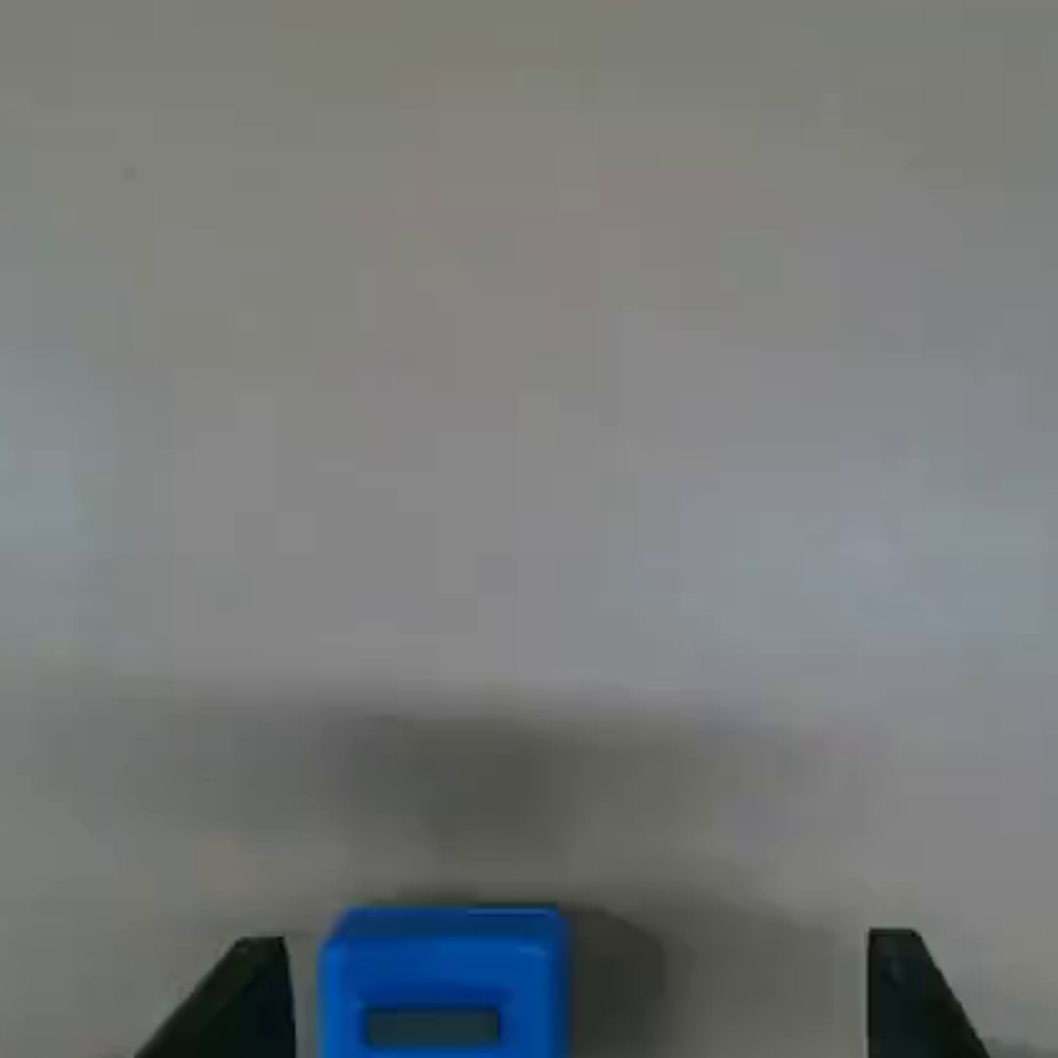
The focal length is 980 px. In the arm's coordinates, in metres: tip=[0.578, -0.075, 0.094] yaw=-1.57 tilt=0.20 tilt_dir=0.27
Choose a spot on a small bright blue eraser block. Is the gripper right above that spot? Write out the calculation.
Small bright blue eraser block: pixel (440, 998)
Where the gripper would land: (629, 845)
Offset right in the picture ≈ -0.039 m
Offset up in the picture ≈ -0.028 m
Picture right, in the arm's axes = (cos(yaw), sin(yaw)) = (cos(-1.57), sin(-1.57)) = (0.001, -1.000)
Picture up, in the arm's axes = (-sin(yaw), cos(yaw)) = (1.000, 0.001)
Move = offset right × picture right + offset up × picture up = -0.039 × (0.001, -1.000) + (-0.028) × (1.000, 0.001) = (-0.028, 0.039) m
Goal = tip + move = (0.578, -0.075) + (-0.028, 0.039) = (0.550, -0.036) m
Distance to move = √((-0.028)² + 0.039²) = 0.048 m
Lined up (within 0.02 m)? 0.048 ≥ 0.02, so no
